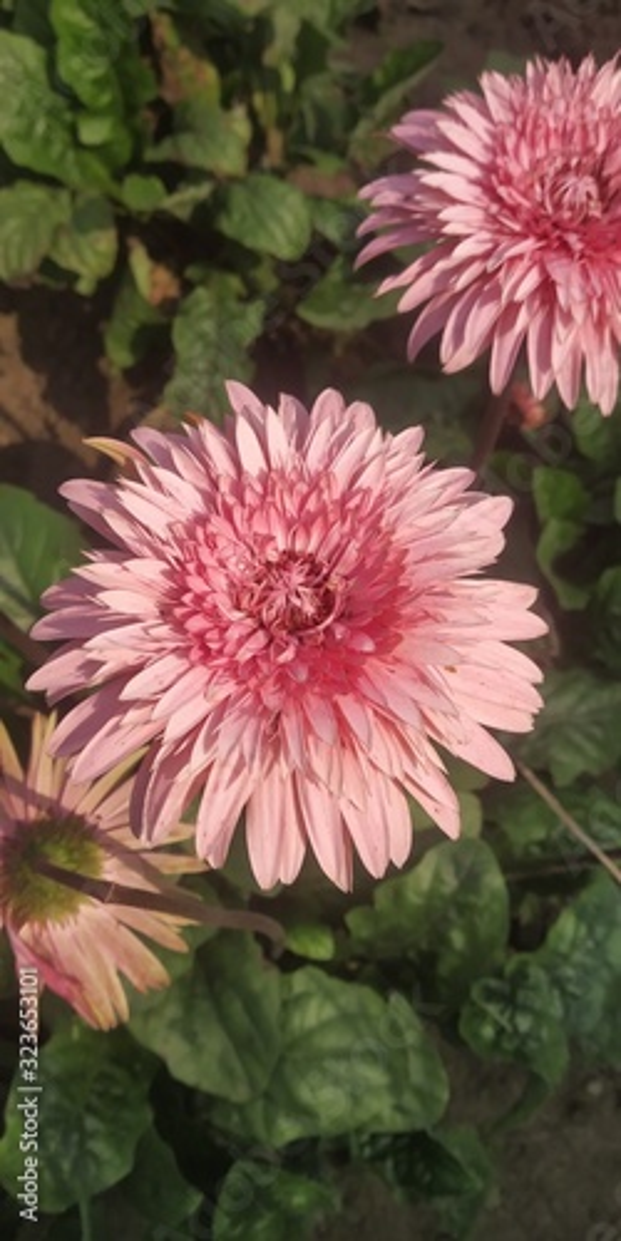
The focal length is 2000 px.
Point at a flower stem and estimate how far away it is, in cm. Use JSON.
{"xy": [162, 902], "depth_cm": 42.2}
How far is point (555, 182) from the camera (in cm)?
44.0
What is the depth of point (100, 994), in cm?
44.6
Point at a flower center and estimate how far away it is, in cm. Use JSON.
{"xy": [289, 594], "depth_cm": 38.3}
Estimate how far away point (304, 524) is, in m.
0.387
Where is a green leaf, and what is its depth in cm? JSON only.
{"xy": [341, 1068], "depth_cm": 48.1}
